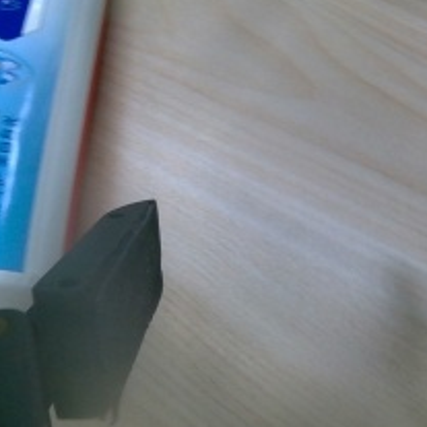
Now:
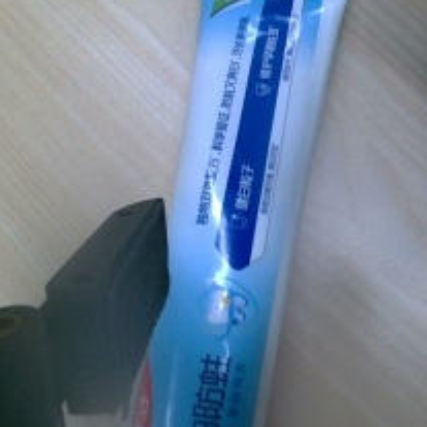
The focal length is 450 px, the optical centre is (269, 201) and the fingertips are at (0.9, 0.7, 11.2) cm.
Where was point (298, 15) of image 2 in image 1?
out of view
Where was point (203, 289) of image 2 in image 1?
out of view
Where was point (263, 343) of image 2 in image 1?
[44, 105]
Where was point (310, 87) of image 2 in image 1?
out of view
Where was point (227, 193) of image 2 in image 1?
out of view
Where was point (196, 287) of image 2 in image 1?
out of view
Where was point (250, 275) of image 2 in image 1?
[24, 46]
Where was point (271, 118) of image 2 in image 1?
out of view
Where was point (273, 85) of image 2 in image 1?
out of view
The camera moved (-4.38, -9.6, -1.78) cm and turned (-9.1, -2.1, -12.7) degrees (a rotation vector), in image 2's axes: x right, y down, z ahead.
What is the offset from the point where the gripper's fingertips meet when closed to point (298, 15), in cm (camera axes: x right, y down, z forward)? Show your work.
Match in image 1: out of view, so can't triangulate
Depth ≈ 16.7 cm
Right of the camera = (x - centre x) × depth / focal length = (298 - 269) × 16.7 / 450 = 1.1 cm
Down from the camera = (y - centre y) × depth / focal length = (15 - 201) × 16.7 / 450 = -6.9 cm
From the fingertips = (right, down, depth) - fingertips = (1.1, -6.9, 16.7) - (0.9, 0.7, 11.2) = (0.2, -7.6, 5.5) cm
Would closing now pinch that exact spot? no
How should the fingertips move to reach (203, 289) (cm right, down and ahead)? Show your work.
Match in image 1: out of view, so can't triangulate
Depth ≈ 12.8 cm
Right of the camera = (x - centre x) × depth / focal length = (203 - 269) × 12.8 / 450 = -1.9 cm
Down from the camera = (y - centre y) × depth / focal length = (289 - 201) × 12.8 / 450 = 2.5 cm
From the fingertips = (right, down, depth) - fingertips = (-1.9, 2.5, 12.8) - (0.9, 0.7, 11.2) = (-2.8, 1.8, 1.6) cm
Would closing now pinch that exact spot? no
